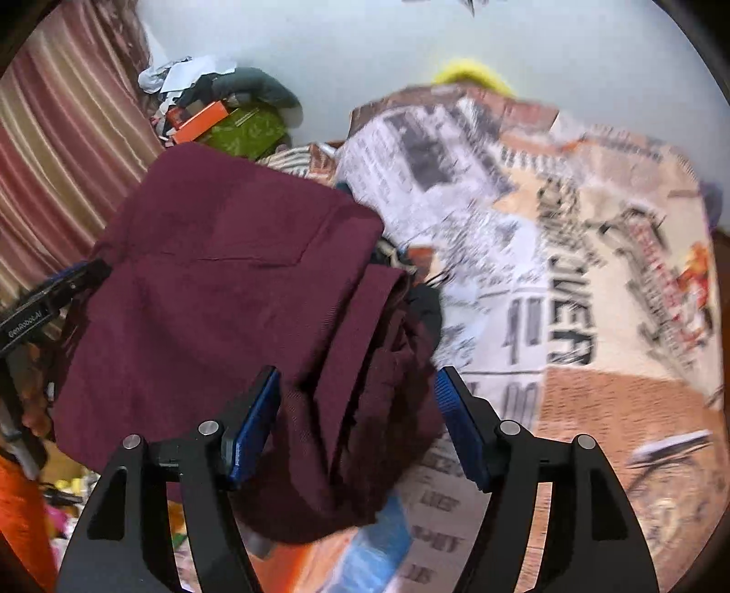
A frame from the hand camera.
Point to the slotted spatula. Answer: This image doesn't seem to have a slotted spatula in it.
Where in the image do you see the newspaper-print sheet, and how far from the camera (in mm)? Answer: <570, 273>, 178 millimetres
